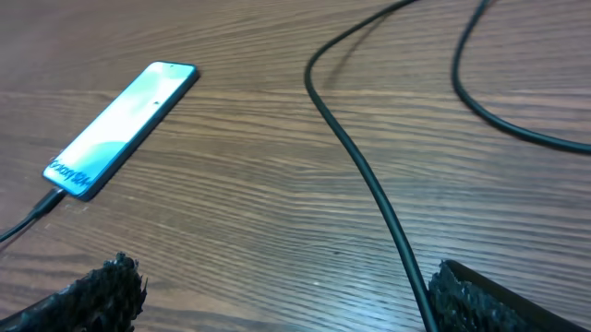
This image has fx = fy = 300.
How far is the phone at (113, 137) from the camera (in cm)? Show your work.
Real size ≈ 15.5 cm
Edge pixels: (63, 188), (186, 65)
Size in the image = √((186 − 63)² + (188 − 65)²) = 174 px
Distance from the camera = focal length × real size ÷ size in the image = 300 × 15.5 ÷ 174 = 26.7 cm
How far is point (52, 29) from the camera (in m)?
0.532
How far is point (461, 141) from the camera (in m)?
0.177
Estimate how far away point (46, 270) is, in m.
0.210
